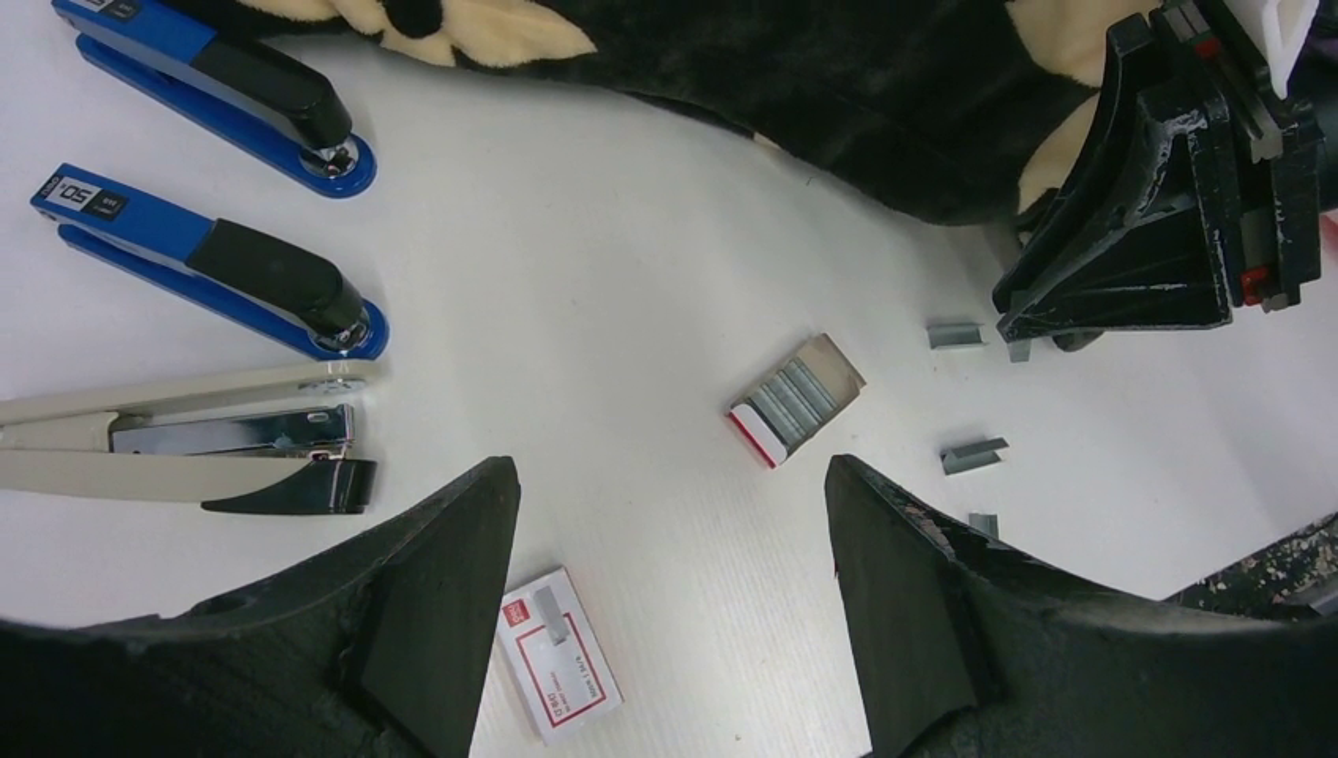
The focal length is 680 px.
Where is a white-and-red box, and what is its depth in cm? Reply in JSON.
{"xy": [545, 635], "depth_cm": 31.1}
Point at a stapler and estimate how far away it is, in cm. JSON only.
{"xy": [215, 261], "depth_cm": 28.0}
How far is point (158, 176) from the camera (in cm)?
33.6
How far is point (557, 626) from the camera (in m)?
0.31
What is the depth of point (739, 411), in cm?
35.9
